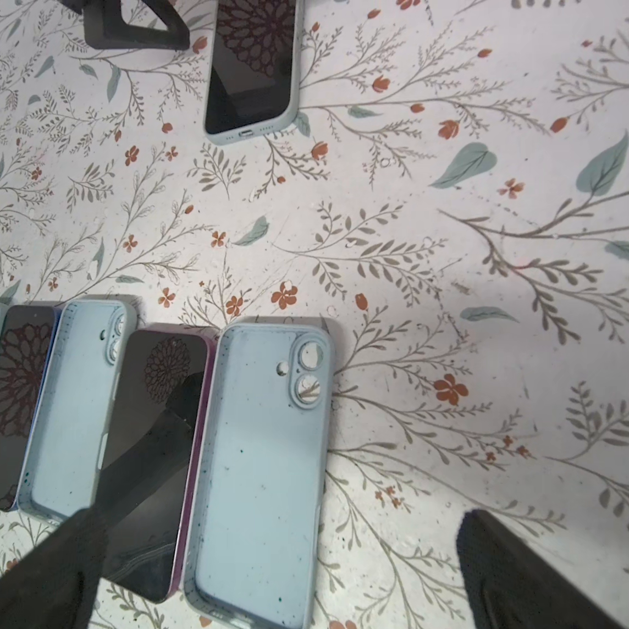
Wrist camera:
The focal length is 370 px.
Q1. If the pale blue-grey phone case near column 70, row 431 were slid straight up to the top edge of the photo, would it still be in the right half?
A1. no

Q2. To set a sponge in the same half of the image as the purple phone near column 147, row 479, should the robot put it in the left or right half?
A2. left

